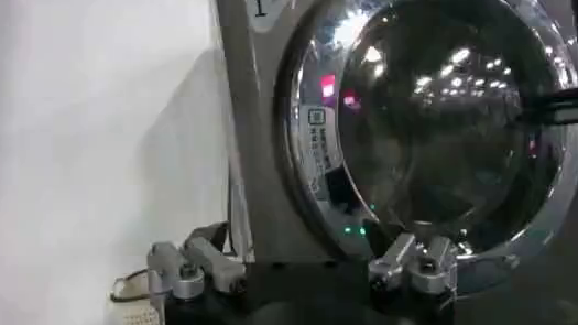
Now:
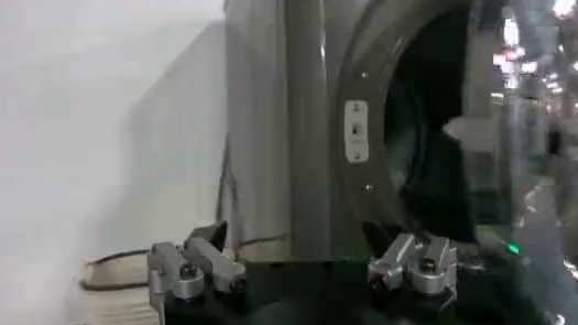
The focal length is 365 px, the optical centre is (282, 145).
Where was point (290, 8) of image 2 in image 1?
[227, 49]
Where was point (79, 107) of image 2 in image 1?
[97, 144]
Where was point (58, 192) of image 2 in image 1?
[87, 220]
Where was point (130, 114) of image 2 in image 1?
[140, 144]
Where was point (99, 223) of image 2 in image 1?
[125, 243]
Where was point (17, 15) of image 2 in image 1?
[37, 74]
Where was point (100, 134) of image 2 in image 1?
[117, 166]
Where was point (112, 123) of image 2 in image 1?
[126, 155]
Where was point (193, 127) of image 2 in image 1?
[197, 149]
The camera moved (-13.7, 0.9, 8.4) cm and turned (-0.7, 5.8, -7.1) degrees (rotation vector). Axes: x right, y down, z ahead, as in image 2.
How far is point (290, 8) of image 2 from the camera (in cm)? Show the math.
In image 1: (227, 49)
Lens distortion: small
Without the rotation = (227, 49) rotated by (0.7, -5.8, 7.1) degrees = (201, 34)
Parallax in x = 201 − 290 = -89 px
Pixels from centre = 201 − 282 = -81 px
Depth = (focal length × move right − pixels from centre × move ahead) / parallax = (365 × (-13.7) − (-81) × 8.4) / (-89) = (-5000.5 − (-680.4)) / (-89) = -4320.1 / (-89) = 48.5 cm
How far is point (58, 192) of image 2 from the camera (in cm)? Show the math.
In image 1: (87, 220)
Lens distortion: small
Without the rotation = (87, 220) rotated by (0.7, -5.8, 7.1) degrees = (29, 191)
Parallax in x = 29 − 58 = -29 px
Pixels from centre = 29 − 282 = -253 px
Depth = (focal length × move right − pixels from centre × move ahead) / parallax = (365 × (-13.7) − (-253) × 8.4) / (-29) = (-5000.5 − (-2125.2)) / (-29) = -2875.3 / (-29) = 99.1 cm
